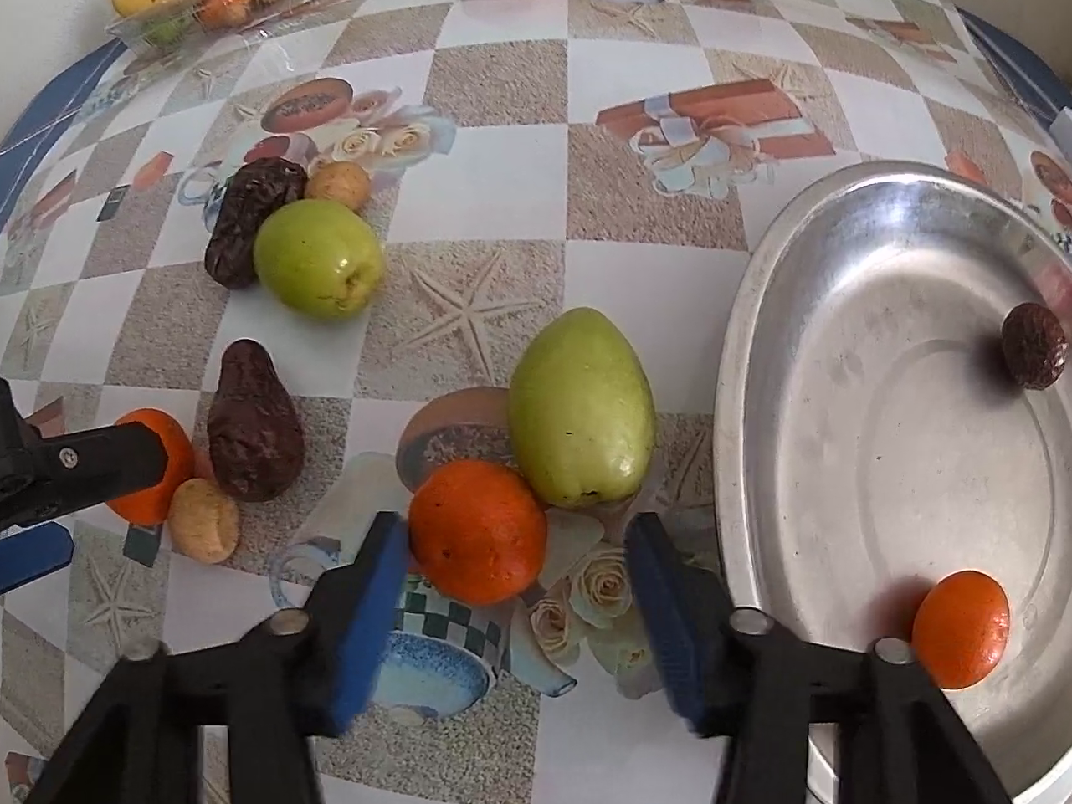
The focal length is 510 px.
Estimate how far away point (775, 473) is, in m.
0.13
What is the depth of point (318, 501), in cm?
15.1
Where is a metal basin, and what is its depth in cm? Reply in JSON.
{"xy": [879, 450], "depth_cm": 13.6}
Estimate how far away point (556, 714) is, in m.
0.12
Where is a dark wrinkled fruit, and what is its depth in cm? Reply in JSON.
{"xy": [256, 442], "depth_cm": 12.9}
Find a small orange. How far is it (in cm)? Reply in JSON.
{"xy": [474, 518], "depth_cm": 11.5}
